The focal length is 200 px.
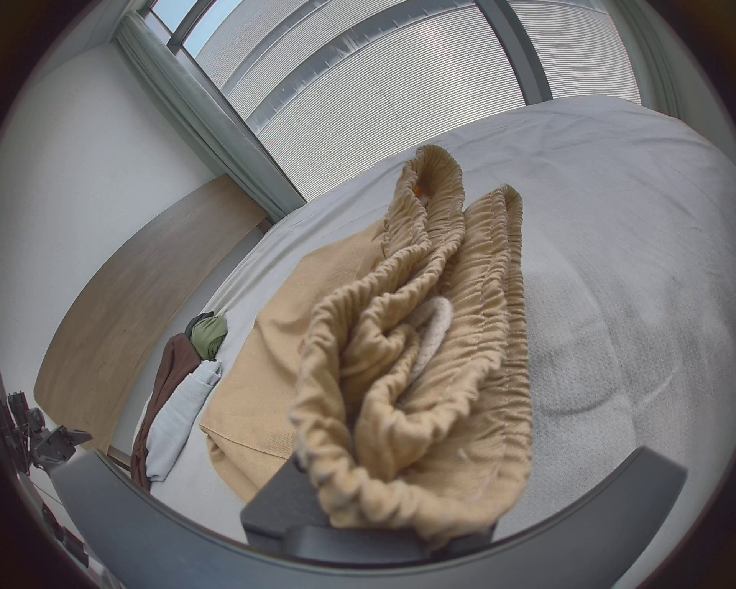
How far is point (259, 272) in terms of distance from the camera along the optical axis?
20.26 inches

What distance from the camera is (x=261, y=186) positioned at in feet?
3.210

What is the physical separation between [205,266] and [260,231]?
0.429 meters

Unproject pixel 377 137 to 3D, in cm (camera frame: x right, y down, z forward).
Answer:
(5.2, -76.5, 81.0)

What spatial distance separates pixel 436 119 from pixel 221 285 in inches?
49.01

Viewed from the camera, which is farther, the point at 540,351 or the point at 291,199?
the point at 291,199

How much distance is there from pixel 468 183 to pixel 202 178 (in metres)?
1.404

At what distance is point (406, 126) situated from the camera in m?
0.751

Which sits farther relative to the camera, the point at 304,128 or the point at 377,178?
the point at 304,128

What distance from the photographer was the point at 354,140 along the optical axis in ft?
2.749

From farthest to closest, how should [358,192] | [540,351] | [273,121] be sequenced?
[273,121]
[358,192]
[540,351]

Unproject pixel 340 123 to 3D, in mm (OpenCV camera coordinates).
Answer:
(-130, -838, 784)

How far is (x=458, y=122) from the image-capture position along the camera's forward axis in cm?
68.4

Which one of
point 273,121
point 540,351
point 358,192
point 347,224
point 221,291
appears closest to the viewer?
point 540,351

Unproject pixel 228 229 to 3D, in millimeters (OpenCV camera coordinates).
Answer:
(-754, -355, 918)

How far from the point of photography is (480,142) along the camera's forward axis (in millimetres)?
330

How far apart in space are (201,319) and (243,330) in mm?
210

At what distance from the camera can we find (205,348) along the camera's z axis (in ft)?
0.990

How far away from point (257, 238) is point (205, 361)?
0.992 meters

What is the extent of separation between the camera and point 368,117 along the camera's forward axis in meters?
0.748

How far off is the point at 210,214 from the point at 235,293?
68.9cm

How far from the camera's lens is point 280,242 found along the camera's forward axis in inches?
23.87

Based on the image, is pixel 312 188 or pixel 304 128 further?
pixel 312 188
